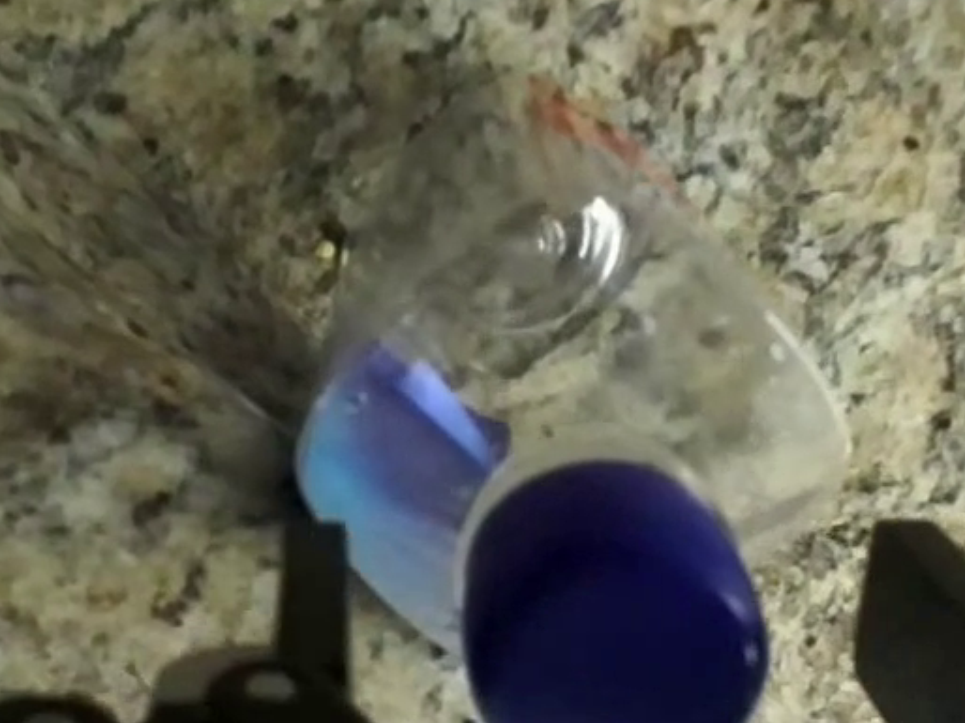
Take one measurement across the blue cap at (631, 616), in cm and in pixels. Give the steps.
Actual span: about 2.9 cm
Edges: (468, 671), (749, 577)
Apparent span = sqrt((749 - 468)^2 + (671 - 577)^2) = 296 px
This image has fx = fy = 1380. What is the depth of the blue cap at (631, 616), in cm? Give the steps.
Depth = focal length * actual span / apparent span = 1380 * 2.9 / 296 = 13.5 cm
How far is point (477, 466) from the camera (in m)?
0.17
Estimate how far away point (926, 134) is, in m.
0.29
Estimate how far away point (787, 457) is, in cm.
17.7
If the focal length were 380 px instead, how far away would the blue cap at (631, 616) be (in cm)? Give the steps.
Depth = focal length * actual span / apparent span = 380 * 2.9 / 296 = 3.7 cm
